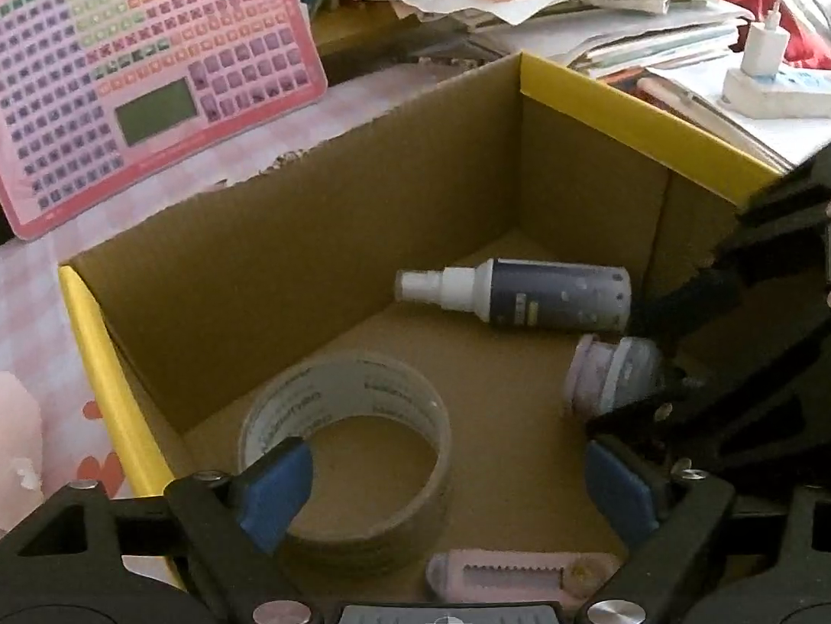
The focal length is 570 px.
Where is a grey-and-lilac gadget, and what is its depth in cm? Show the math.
Location: (613, 373)
Edge pixels: (563, 385), (659, 350)
Span in pixels = √((659 - 563)² + (385 - 350)²) = 102 px
Real span ≈ 4.1 cm
Distance from the camera = focal length × real span / span in pixels = 570 × 4.1 / 102 = 22.9 cm
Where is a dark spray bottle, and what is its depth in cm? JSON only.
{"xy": [525, 290], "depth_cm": 27.6}
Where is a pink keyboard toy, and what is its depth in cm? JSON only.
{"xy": [137, 66], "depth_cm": 39.8}
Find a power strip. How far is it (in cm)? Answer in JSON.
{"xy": [786, 88], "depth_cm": 42.7}
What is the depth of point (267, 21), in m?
0.45
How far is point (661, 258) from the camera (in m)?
0.27
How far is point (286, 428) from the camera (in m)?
0.23
